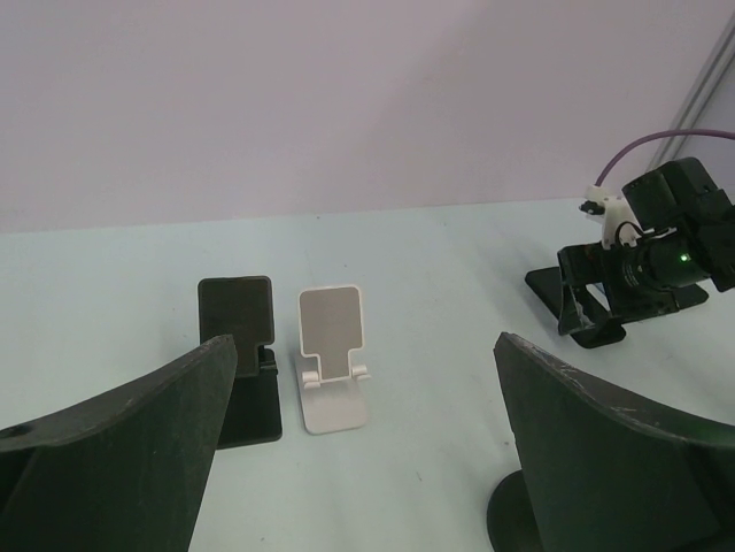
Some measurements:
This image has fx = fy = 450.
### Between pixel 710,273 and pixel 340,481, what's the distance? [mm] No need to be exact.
approx. 402 millimeters

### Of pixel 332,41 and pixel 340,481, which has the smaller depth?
pixel 340,481

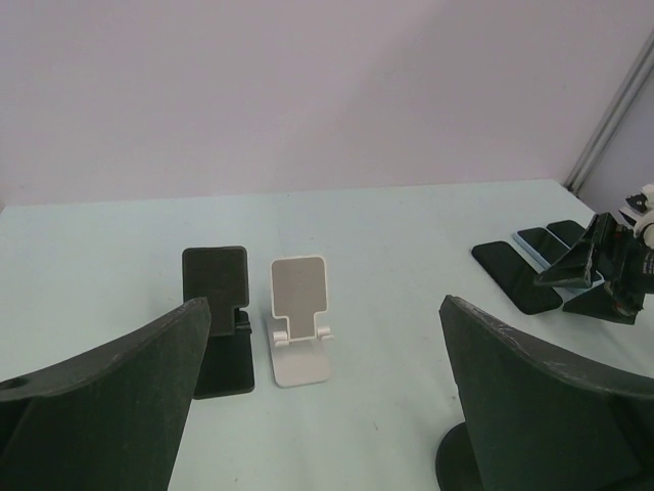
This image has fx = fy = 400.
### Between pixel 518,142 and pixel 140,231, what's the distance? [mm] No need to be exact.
approx. 749 millimeters

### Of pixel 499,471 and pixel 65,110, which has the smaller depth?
pixel 499,471

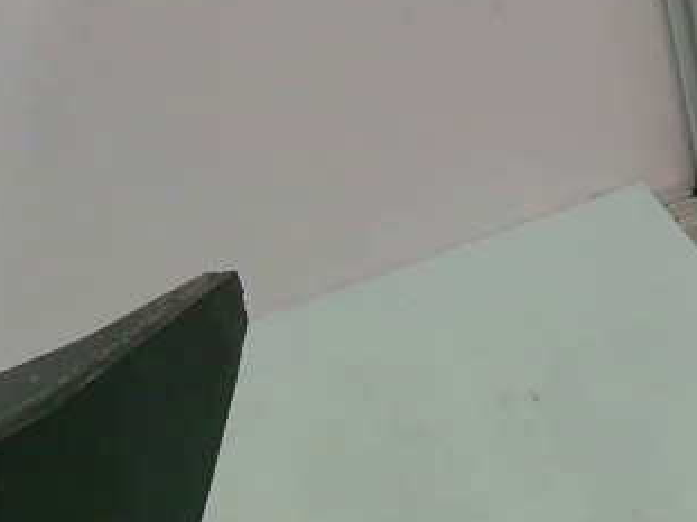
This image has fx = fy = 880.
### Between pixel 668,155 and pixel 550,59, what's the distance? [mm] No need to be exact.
approx. 159 millimeters

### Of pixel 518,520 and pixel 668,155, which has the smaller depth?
pixel 518,520

